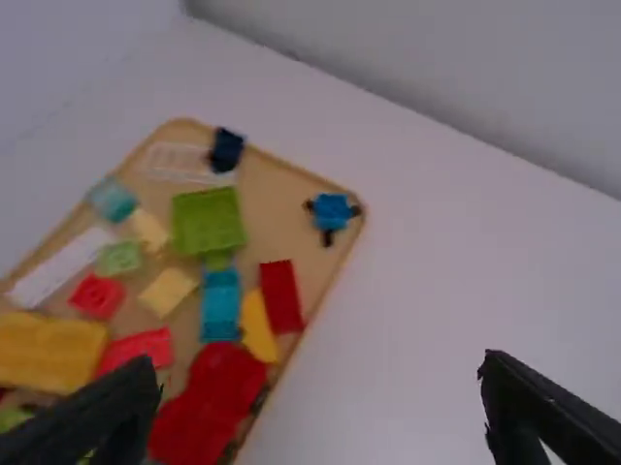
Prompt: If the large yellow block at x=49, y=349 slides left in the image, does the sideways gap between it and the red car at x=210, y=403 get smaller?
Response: no

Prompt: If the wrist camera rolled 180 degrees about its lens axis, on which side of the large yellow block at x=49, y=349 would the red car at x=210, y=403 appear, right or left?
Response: left

